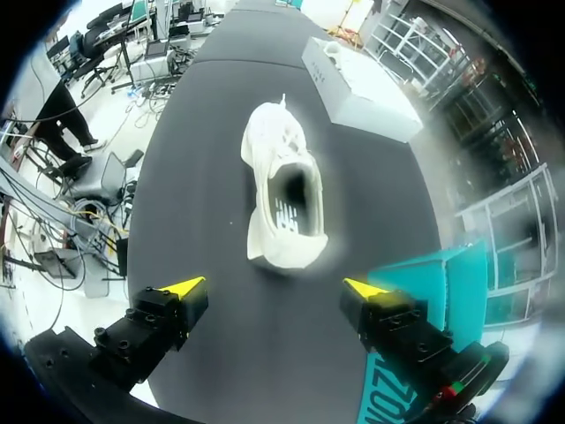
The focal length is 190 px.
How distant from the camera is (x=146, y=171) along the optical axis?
0.872 ft

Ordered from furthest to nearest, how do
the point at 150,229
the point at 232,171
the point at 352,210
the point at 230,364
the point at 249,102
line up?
the point at 249,102 → the point at 352,210 → the point at 232,171 → the point at 150,229 → the point at 230,364

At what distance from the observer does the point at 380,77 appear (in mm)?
410

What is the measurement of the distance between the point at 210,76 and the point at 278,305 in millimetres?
543

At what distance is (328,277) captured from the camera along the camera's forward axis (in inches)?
10.90

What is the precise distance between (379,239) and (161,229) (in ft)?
1.251

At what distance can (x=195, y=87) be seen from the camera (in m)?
0.349

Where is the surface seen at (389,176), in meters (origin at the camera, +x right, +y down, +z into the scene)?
(0.270, -0.091, 0.383)

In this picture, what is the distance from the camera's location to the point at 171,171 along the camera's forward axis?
0.275 metres

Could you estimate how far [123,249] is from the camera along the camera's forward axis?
0.724 meters

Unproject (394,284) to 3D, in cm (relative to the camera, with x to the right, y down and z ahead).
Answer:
(17.5, 10.5, 22.4)

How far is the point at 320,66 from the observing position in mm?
394

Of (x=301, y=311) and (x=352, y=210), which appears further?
(x=352, y=210)

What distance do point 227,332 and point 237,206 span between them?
19.1cm

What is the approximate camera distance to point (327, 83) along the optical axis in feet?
1.246

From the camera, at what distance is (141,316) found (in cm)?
5.6

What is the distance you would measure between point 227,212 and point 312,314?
8.07 inches

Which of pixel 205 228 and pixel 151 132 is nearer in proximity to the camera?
pixel 205 228

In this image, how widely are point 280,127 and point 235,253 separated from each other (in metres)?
0.184

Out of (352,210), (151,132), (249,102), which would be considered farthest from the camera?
(151,132)

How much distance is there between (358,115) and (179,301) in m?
0.464

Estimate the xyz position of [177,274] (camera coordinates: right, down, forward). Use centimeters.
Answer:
(-14.4, 8.6, 23.1)

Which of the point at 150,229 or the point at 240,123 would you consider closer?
the point at 150,229
